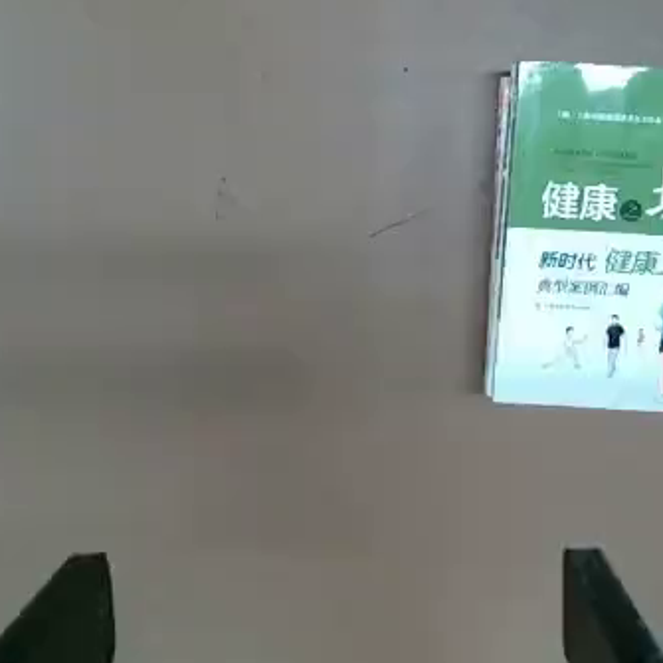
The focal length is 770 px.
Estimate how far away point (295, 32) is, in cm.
55.2
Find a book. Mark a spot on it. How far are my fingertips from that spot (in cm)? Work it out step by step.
Where the fingertips would meet: at (344, 554), depth ≈ 15.6 cm
Book: at (628, 169), depth ≈ 52.6 cm
Forward = object depth − fingertip depth = 52.6 − 15.6 = 37.0 cm
Right of the fingertips ≈ 17.5 cm
Down from the fingertips ≈ -13.5 cm
Straight-line distance = √(forward² + right² + down²) = √(37.0² + 17.5² + (-13.5)²) = 43.1 cm
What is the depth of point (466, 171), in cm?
56.7
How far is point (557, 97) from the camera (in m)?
0.518
